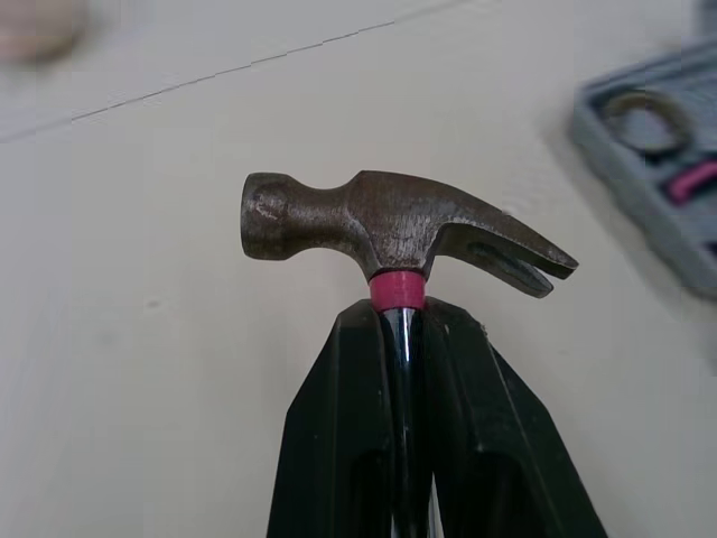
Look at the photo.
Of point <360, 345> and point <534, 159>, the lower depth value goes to point <360, 345>.
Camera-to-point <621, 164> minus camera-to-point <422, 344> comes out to 0.124 metres.
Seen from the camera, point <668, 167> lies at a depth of 0.207 metres.
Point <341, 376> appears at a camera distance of 0.069 metres.
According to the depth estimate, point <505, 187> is 0.221 metres from the camera.
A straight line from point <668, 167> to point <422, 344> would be 0.189 metres long.
